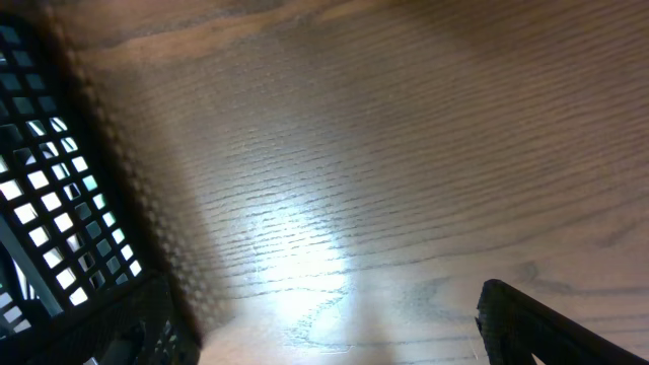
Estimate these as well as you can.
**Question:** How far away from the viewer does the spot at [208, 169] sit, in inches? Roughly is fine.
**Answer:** 8 inches.

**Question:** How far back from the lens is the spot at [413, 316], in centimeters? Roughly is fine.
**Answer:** 24 centimeters.

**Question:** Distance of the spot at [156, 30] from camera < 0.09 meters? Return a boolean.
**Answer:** False

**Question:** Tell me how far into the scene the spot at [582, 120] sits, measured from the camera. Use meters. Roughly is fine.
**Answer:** 0.19 meters.

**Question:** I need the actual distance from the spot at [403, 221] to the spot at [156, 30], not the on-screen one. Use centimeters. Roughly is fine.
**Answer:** 19 centimeters.

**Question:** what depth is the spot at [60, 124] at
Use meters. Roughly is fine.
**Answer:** 0.19 meters.

